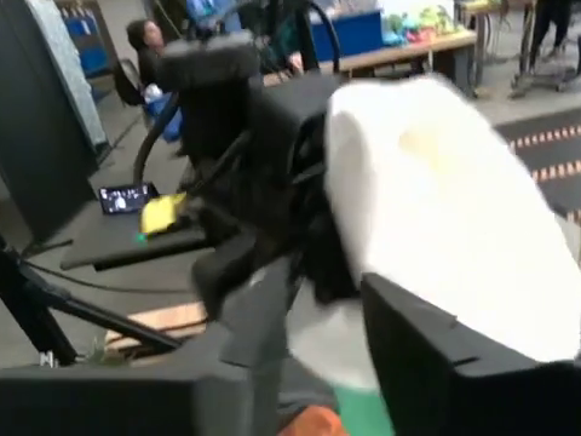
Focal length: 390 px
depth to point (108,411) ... 0.03m.
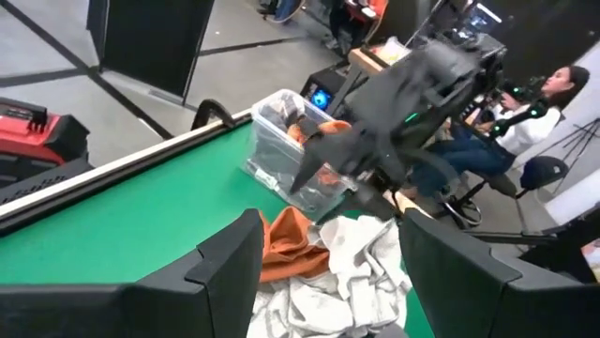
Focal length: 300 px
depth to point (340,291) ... 0.50m.
